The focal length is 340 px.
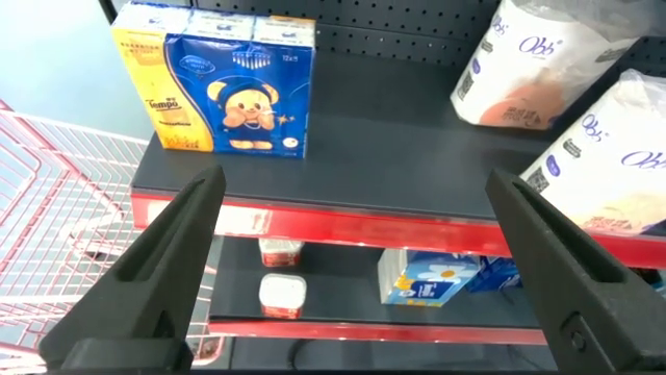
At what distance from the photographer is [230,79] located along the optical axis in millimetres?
305

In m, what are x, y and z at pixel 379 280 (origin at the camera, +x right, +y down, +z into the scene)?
(0.107, 0.201, 0.768)

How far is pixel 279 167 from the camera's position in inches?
15.37

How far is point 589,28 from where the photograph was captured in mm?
344

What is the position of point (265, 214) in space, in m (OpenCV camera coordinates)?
(-0.070, 0.024, 0.366)

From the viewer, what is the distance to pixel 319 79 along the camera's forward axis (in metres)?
0.488

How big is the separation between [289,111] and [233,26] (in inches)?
3.48

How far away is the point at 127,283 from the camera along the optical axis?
0.075 metres

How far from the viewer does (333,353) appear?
103.7 cm

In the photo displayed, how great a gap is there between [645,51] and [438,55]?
0.328 metres

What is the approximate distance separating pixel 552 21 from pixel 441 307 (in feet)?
1.953

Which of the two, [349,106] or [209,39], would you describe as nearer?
[209,39]

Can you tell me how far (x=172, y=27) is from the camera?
27.7 cm

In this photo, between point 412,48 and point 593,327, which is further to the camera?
point 412,48

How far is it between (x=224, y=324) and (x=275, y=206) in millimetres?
443

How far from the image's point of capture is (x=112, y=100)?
933 mm

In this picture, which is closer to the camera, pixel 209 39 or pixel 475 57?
pixel 209 39

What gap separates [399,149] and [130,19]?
0.305 m

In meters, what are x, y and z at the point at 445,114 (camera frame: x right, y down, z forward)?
(0.161, -0.109, 0.481)

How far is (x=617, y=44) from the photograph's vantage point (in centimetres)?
36.1

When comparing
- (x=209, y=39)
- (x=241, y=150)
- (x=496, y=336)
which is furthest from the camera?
(x=496, y=336)

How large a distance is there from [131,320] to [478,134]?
476 millimetres

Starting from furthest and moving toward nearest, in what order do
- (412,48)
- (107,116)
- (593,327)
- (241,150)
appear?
(107,116) > (412,48) > (241,150) > (593,327)
